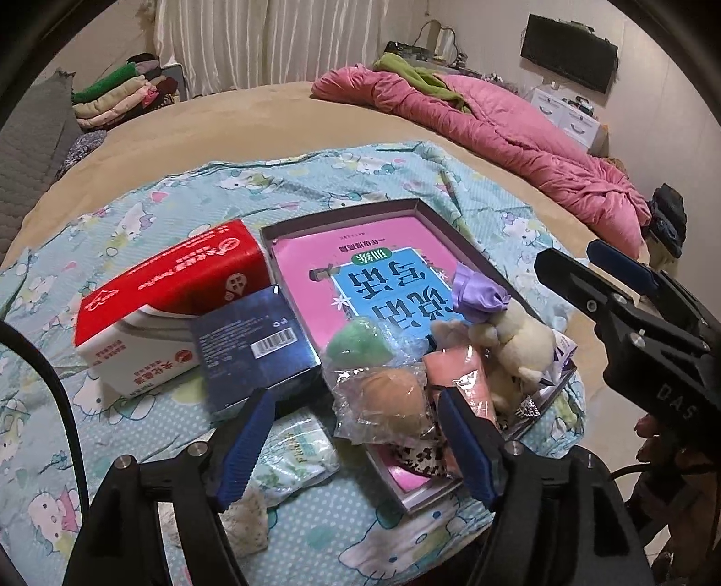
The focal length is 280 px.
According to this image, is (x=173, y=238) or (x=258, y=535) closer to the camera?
(x=258, y=535)

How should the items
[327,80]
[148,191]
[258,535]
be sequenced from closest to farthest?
[258,535] < [148,191] < [327,80]

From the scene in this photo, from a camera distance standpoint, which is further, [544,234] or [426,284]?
[544,234]

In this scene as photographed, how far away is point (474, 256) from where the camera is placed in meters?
0.329

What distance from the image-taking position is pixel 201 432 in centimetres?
18.3

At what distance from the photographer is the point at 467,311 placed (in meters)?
0.191

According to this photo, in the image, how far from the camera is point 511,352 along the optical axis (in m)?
0.175

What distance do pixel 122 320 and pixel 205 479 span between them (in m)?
0.162

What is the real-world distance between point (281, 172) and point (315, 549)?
54.3 centimetres

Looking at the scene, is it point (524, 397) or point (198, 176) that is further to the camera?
point (198, 176)

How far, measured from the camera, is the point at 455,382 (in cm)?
18.7

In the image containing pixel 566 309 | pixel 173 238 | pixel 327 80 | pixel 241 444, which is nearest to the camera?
pixel 241 444

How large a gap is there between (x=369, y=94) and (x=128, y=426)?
1113mm

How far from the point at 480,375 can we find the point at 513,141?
2.443 ft

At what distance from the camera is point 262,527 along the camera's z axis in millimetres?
117

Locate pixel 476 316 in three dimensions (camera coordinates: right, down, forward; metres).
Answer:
(0.084, 0.016, 0.191)

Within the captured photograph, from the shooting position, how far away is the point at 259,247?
20.2 centimetres

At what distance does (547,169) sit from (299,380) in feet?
2.538

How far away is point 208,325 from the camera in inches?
6.99

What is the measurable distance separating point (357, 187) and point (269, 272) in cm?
29.3

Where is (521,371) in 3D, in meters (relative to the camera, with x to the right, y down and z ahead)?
(0.110, 0.052, 0.165)

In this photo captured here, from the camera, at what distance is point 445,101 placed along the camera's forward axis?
82.3 cm

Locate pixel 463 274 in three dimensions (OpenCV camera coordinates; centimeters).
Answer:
(7.8, -1.5, 20.4)
